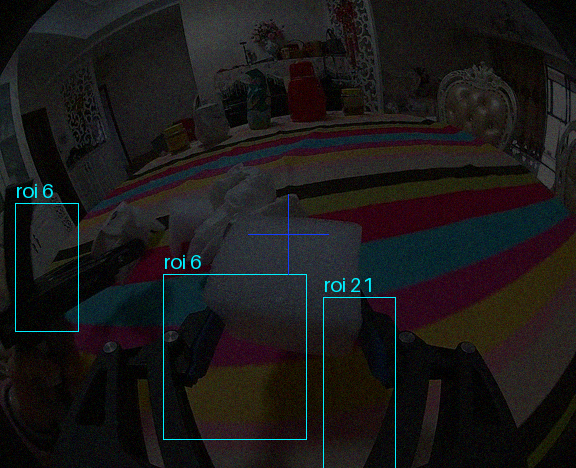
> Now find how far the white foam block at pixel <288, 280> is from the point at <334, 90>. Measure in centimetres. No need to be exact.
~267 centimeters
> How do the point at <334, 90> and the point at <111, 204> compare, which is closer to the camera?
The point at <111, 204>
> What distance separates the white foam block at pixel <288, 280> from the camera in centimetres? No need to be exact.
~9 centimeters
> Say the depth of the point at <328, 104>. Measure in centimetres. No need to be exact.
~219 centimeters
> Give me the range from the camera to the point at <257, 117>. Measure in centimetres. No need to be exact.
~71 centimeters
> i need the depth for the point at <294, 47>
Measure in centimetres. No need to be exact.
~190 centimeters
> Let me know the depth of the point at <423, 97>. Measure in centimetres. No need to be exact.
~232 centimeters
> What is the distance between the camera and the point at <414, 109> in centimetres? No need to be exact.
~217 centimeters
